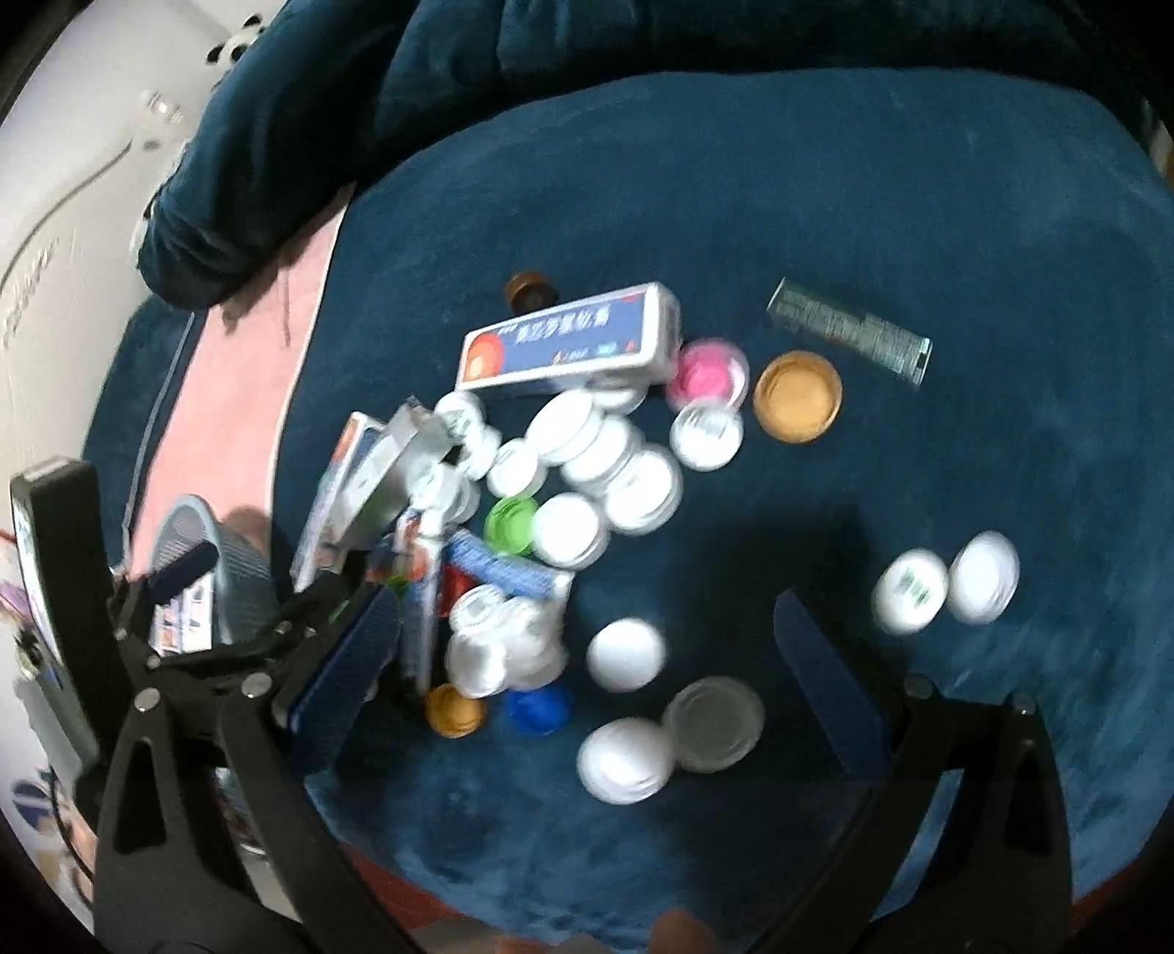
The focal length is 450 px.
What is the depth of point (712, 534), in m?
0.192
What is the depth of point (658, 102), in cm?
29.0
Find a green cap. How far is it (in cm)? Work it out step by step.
Location: (507, 525)
Edge pixels: (504, 552), (515, 496)
Apparent size = sqrt((515 - 504)^2 + (552 - 496)^2) = 57 px
True size: about 2.9 cm
Depth = focal length * true size / apparent size = 450 * 2.9 / 57 = 22.9 cm
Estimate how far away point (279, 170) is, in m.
0.339
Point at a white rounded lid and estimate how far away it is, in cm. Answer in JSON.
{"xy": [625, 759], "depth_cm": 16.5}
